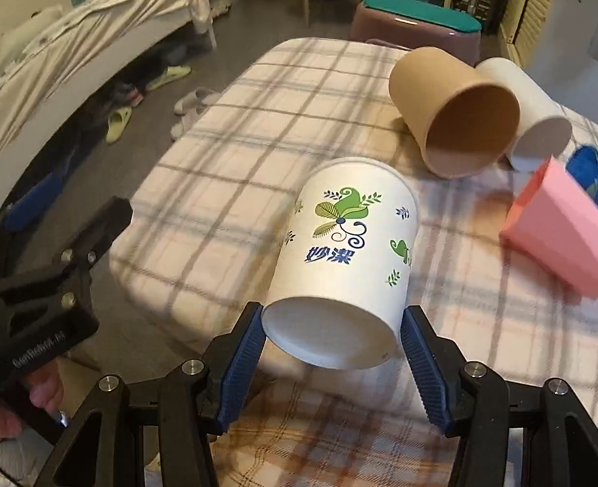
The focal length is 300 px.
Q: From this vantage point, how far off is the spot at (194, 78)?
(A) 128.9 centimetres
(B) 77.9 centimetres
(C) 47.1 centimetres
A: A
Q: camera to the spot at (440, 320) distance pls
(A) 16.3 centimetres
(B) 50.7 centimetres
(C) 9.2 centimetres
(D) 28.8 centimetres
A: A
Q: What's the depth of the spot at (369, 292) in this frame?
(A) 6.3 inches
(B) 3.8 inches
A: B
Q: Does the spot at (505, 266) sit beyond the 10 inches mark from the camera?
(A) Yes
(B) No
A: B
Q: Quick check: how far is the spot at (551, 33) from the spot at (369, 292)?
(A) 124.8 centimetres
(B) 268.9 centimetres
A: A
